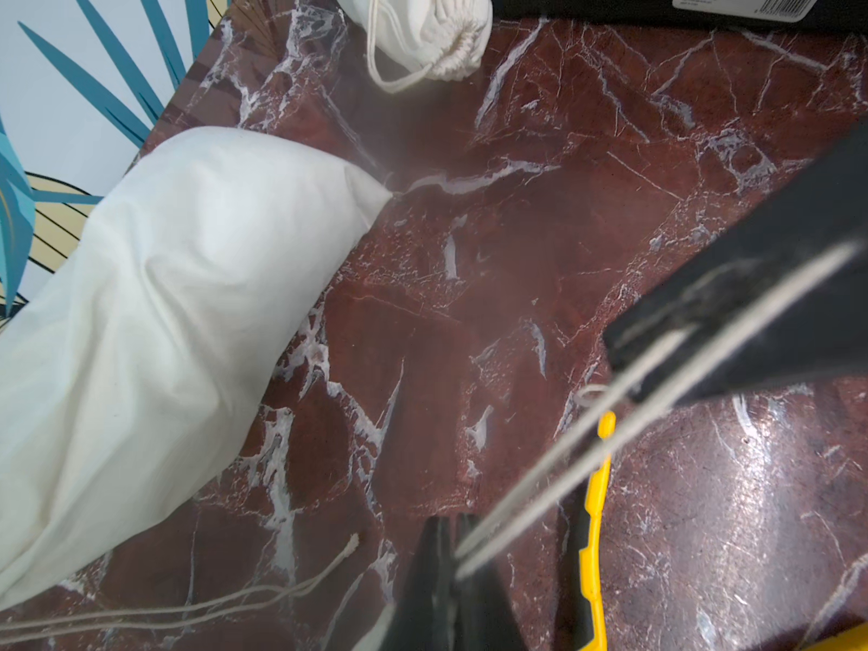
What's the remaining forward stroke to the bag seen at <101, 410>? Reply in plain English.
Depth-wise, along the approach, the bag seen at <101, 410> lies in front of the fingers by 6.6 cm.
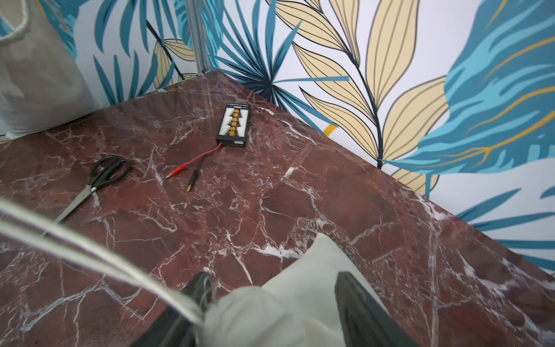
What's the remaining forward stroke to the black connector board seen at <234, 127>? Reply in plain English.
Depth-wise, along the approach, the black connector board seen at <234, 127> lies in front of the fingers by 40.8 cm.
